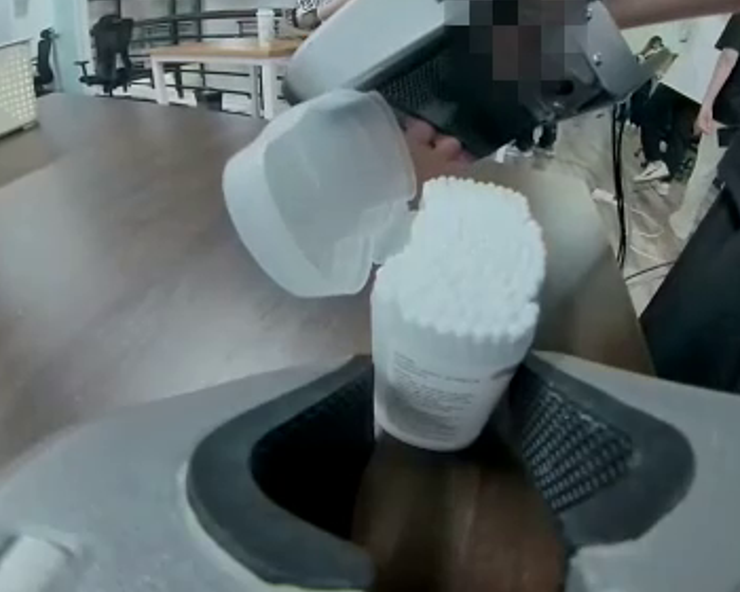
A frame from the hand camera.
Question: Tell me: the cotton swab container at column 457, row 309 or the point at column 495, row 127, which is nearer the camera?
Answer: The cotton swab container at column 457, row 309.

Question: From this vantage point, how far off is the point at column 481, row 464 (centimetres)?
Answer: 11.3cm.

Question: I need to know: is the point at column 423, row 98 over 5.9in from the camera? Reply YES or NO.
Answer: NO.

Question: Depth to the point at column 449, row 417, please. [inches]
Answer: 4.4in.

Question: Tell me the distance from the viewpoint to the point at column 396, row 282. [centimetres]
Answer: 8.8cm.

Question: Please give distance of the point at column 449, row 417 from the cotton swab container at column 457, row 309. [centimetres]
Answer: 4.8cm.

